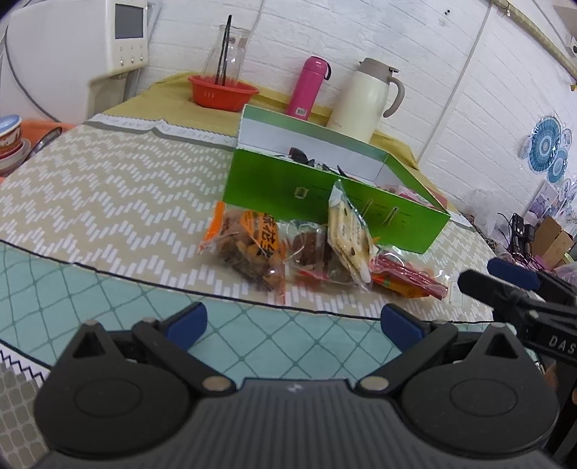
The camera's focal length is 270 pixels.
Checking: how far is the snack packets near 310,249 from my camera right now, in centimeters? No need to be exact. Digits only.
23
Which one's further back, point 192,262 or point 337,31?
point 337,31
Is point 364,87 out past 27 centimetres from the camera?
yes
